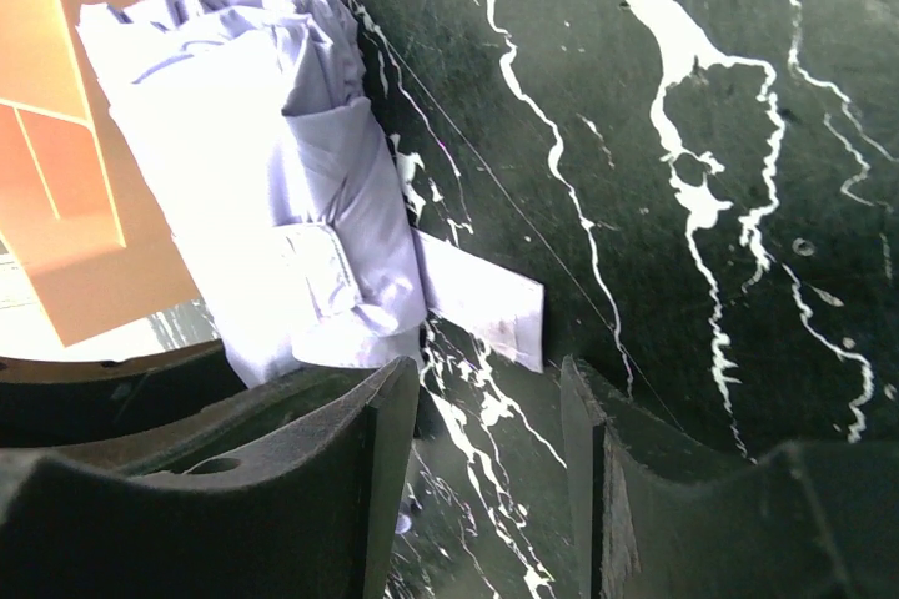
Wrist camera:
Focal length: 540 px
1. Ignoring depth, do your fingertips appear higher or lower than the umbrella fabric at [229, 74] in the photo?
In the photo, the fingertips appear lower than the umbrella fabric at [229, 74].
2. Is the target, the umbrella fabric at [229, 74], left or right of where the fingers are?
The umbrella fabric at [229, 74]? left.
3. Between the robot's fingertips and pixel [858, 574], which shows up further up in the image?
The robot's fingertips are further up in the image.
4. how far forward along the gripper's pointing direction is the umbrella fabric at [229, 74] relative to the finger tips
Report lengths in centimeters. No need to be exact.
Close to 5 cm.
